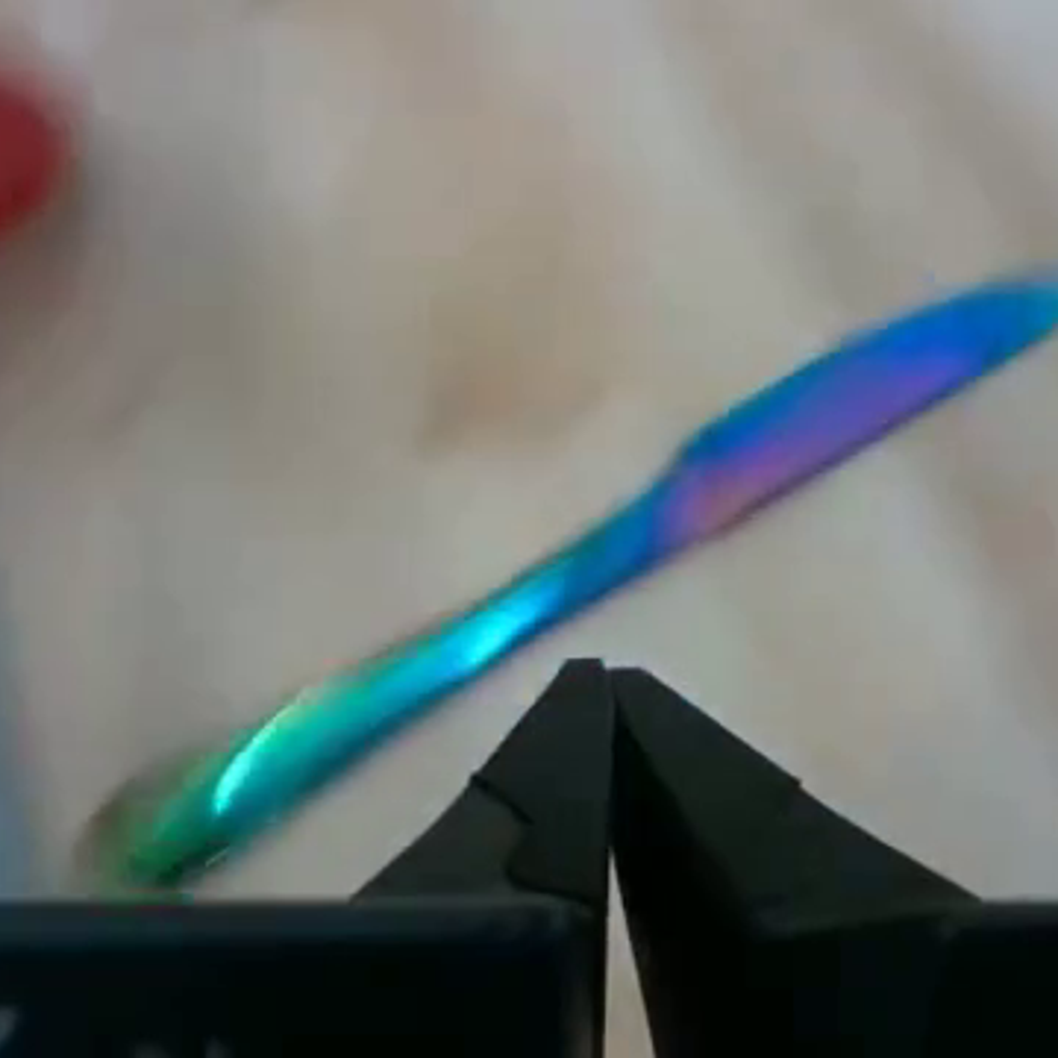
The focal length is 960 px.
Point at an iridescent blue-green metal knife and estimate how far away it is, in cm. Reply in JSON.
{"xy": [598, 545], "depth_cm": 18.6}
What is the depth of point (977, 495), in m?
0.191
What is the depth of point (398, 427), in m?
0.195
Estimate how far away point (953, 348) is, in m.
0.203
